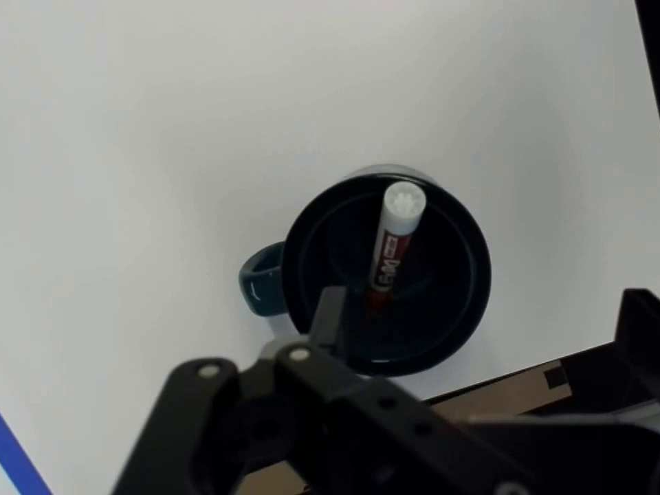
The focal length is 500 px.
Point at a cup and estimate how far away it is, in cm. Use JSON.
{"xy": [405, 335], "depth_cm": 27.9}
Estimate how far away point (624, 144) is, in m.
0.31
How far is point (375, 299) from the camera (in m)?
0.30
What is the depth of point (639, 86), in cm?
30.6
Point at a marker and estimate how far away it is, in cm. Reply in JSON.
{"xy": [405, 200], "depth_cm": 22.0}
